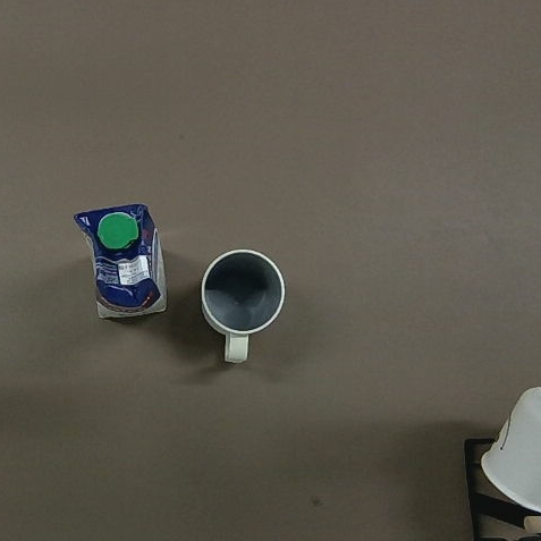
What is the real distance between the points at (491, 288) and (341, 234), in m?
0.173
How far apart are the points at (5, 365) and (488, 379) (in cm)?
52.8
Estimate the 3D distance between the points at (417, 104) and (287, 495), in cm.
46.1
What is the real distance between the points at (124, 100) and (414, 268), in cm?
37.5
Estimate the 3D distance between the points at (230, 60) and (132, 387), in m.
0.386
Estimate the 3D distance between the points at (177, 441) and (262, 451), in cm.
9.3
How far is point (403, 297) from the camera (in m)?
0.855
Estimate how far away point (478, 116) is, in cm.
88.1
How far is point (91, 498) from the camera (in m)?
0.837
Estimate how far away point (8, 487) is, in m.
0.840
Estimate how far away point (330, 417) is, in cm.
84.4
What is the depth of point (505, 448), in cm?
72.4
